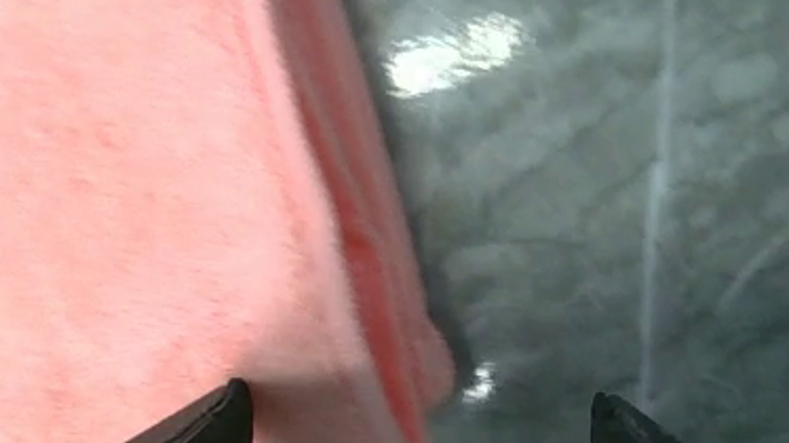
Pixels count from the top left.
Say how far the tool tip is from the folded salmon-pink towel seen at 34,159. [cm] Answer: 8.4 cm
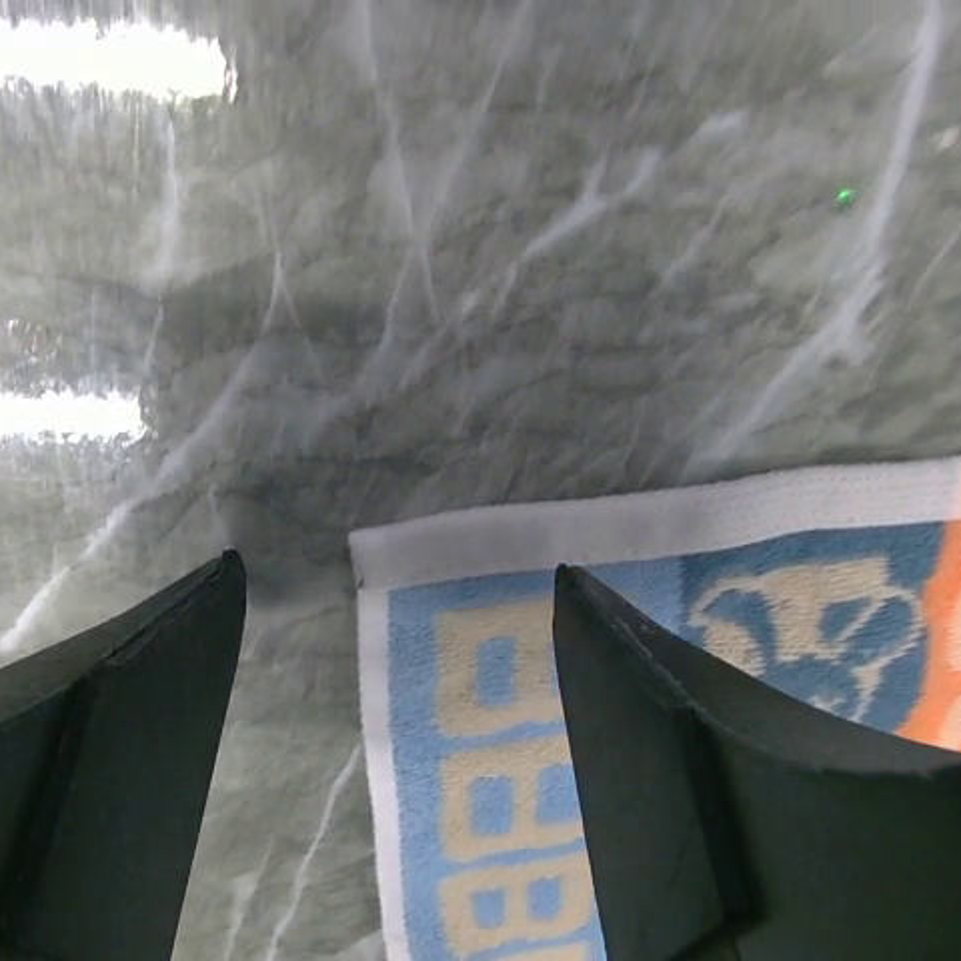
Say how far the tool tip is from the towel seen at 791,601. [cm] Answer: 9.2 cm
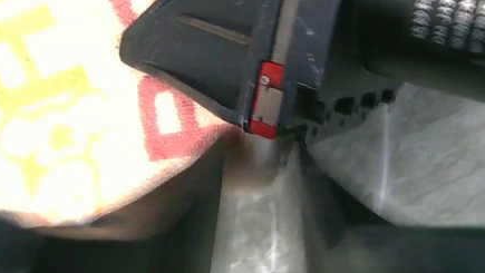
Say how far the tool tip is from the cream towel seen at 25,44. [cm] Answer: 11.1 cm
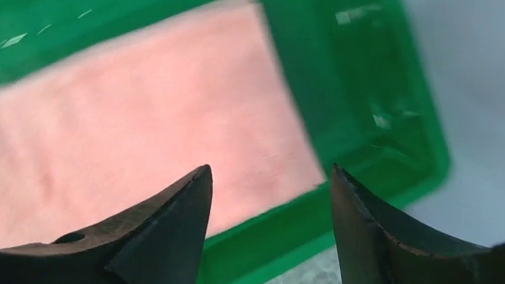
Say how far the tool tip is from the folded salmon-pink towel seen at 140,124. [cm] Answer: 11.8 cm
